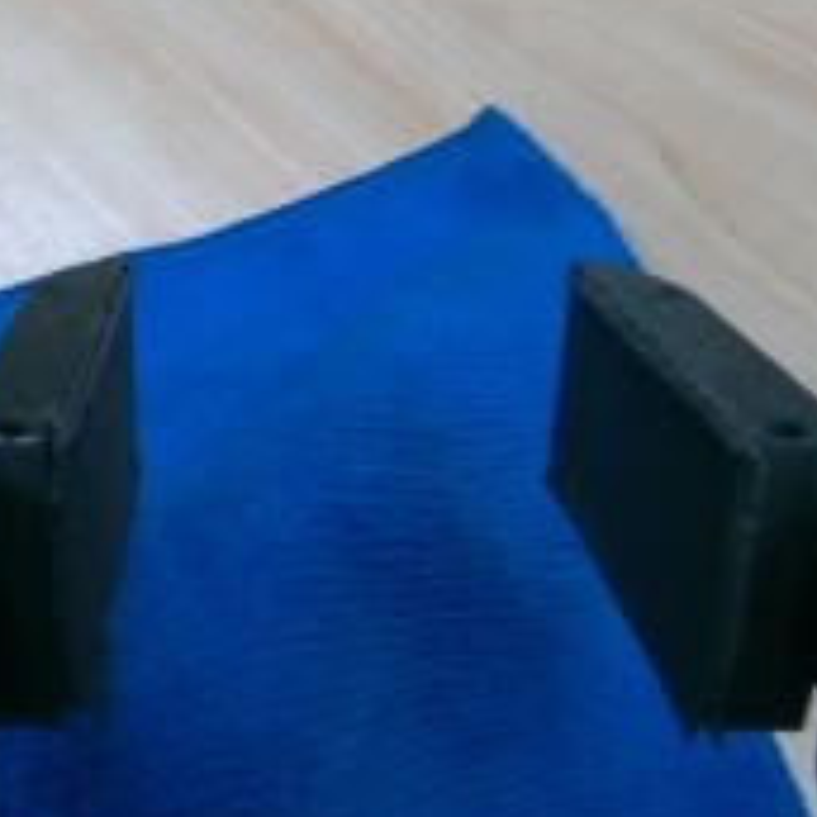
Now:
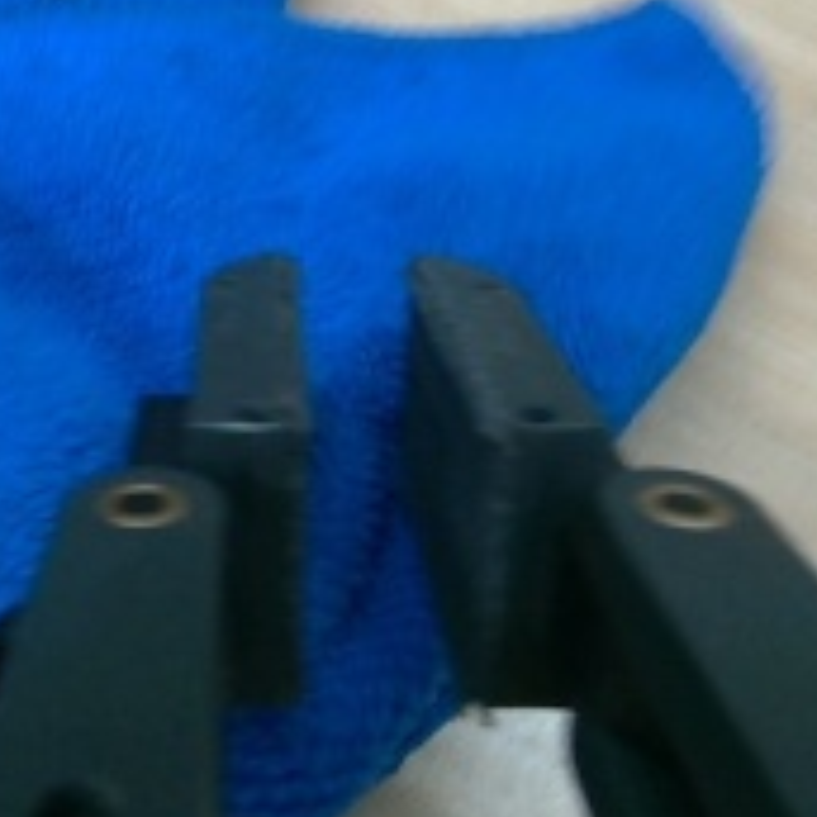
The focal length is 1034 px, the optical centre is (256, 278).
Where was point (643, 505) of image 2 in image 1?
on the gripper
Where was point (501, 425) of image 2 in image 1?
on the gripper
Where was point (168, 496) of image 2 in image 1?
on the gripper
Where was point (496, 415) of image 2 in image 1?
on the gripper
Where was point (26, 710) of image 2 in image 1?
on the gripper
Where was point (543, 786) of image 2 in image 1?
out of view
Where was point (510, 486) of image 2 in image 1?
on the gripper
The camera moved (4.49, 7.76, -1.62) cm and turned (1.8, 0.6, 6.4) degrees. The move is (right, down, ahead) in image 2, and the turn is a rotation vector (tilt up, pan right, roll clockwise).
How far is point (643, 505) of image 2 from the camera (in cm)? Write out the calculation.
Same point in image 1: it moves with the camera, so can't triangulate
Estimated depth ≈ 6.8 cm
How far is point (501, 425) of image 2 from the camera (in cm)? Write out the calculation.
Same point in image 1: it moves with the camera, so can't triangulate
Estimated depth ≈ 7.4 cm
